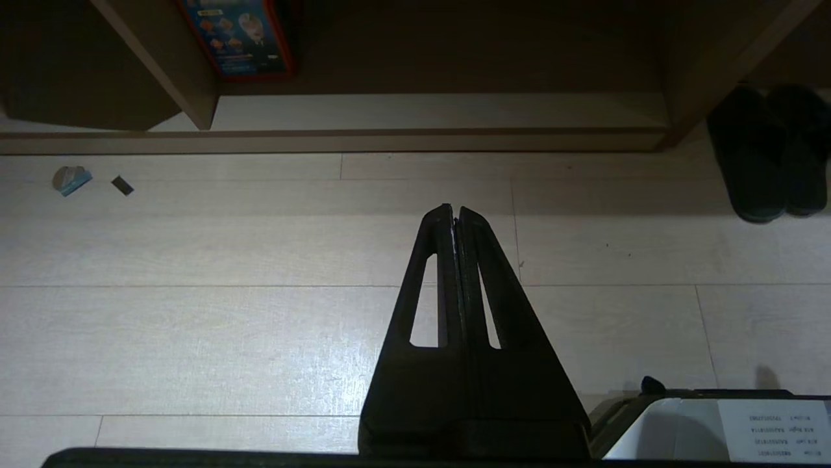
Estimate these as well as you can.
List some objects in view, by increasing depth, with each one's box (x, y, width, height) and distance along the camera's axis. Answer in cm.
1. red blue box: [175, 0, 125, 82], 66.2 cm
2. black slipper: [707, 86, 80, 138], 73.9 cm
3. black slipper: [767, 84, 64, 132], 74.0 cm
4. wooden shelf: [220, 0, 441, 95], 76.0 cm

